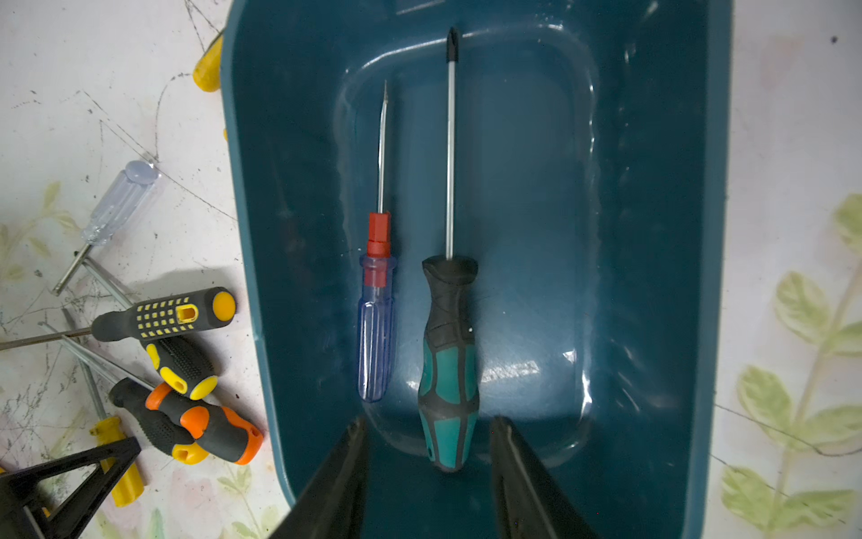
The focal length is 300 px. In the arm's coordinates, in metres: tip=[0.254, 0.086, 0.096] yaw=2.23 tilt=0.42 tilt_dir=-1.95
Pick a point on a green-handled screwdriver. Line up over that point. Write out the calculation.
Green-handled screwdriver: at (450, 355)
Spot straight below the gripper: (453, 362)
Offset right in the image: about -0.002 m
Offset up in the image: about 0.003 m
Image right, in the arm's axes = (cos(yaw), sin(yaw)) = (cos(2.23), sin(2.23)) = (-0.612, 0.790)
Image up, in the arm's axes = (-sin(yaw), cos(yaw)) = (-0.790, -0.612)
Move = offset right * image right + offset up * image up = -0.002 * (-0.612, 0.790) + 0.003 * (-0.790, -0.612) = (-0.001, -0.003) m
New position = tip + move = (0.254, 0.086) + (-0.001, -0.003) = (0.253, 0.083) m
Distance to move = sqrt((-0.001)^2 + (-0.003)^2) = 0.003 m
Lined up before the move (within 0.02 m)? 0.003 < 0.02, so yes
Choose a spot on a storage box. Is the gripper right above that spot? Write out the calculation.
Storage box: at (288, 234)
Spot straight below the gripper: (453, 362)
Offset right in the image: about -0.077 m
Offset up in the image: about 0.059 m
Image right, in the arm's axes = (cos(yaw), sin(yaw)) = (cos(2.23), sin(2.23)) = (-0.612, 0.790)
Image up, in the arm's axes = (-sin(yaw), cos(yaw)) = (-0.790, -0.612)
Move = offset right * image right + offset up * image up = -0.077 * (-0.612, 0.790) + 0.059 * (-0.790, -0.612) = (0.001, -0.097) m
New position = tip + move = (0.254, 0.086) + (0.001, -0.097) = (0.255, -0.011) m
Distance to move = sqrt(0.001^2 + (-0.097)^2) = 0.097 m
Lined up (within 0.02 m)? 0.097 >= 0.02, so no
